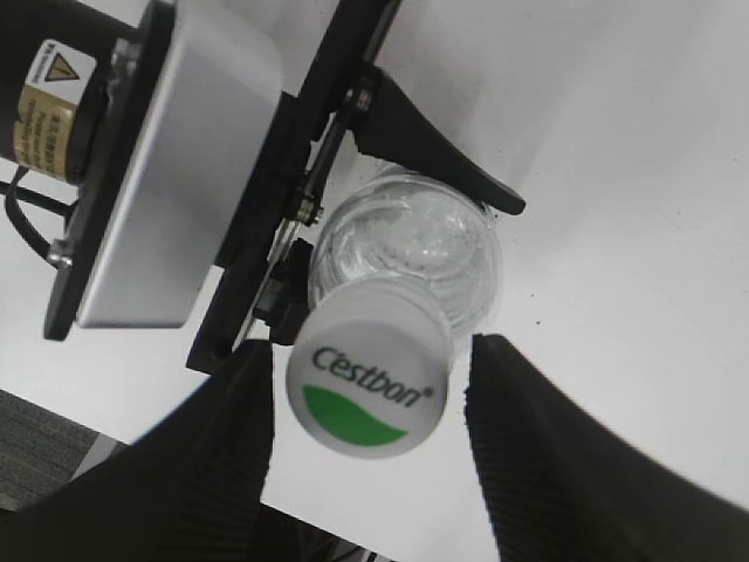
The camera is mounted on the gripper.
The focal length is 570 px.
A grasp on the white cap at column 370, row 362 requires a jaw opening of about 3 centimeters.
